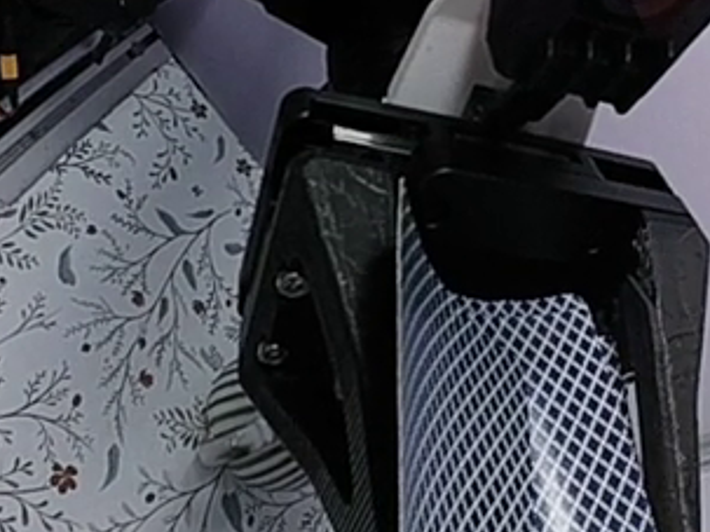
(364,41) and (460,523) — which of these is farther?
(364,41)

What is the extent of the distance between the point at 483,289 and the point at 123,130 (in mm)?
465

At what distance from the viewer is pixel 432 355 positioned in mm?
145

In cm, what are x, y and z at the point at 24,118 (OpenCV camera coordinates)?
(-22.8, -9.8, 51.1)

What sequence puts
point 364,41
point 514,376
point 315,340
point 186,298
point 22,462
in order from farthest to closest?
1. point 186,298
2. point 22,462
3. point 364,41
4. point 315,340
5. point 514,376

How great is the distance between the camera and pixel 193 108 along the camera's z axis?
658 mm

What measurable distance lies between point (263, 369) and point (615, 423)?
0.076 metres

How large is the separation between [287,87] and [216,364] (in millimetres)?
279

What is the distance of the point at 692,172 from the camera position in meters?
0.672

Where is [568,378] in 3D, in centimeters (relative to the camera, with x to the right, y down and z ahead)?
(4.2, 2.3, 15.4)

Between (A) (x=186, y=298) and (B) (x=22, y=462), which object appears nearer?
(B) (x=22, y=462)

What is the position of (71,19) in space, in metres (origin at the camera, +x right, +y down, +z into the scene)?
(-0.172, -0.145, 0.444)

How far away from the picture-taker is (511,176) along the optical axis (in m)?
0.166

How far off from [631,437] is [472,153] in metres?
0.068

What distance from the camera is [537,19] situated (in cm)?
13.3

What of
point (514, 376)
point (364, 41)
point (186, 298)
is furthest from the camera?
point (186, 298)

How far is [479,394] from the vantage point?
5.69 inches

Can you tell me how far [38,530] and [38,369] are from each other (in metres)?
0.098

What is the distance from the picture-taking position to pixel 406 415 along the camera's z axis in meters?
0.133

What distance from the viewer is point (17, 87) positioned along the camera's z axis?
502mm

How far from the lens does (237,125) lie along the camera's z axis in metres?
0.757
